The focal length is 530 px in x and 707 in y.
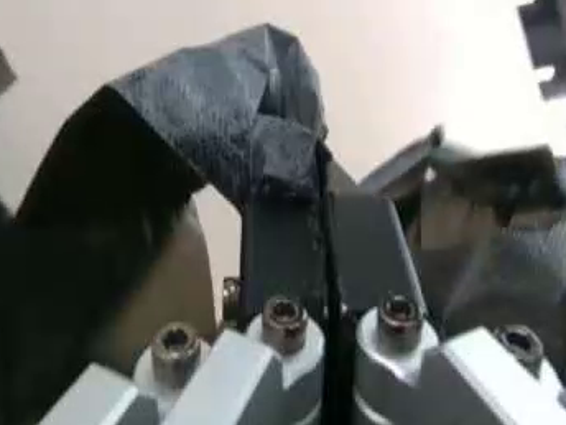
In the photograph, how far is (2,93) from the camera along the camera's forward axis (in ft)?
1.380

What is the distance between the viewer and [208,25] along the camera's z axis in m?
0.640

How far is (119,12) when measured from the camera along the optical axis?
0.523 m

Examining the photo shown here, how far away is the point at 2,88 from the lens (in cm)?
39.5
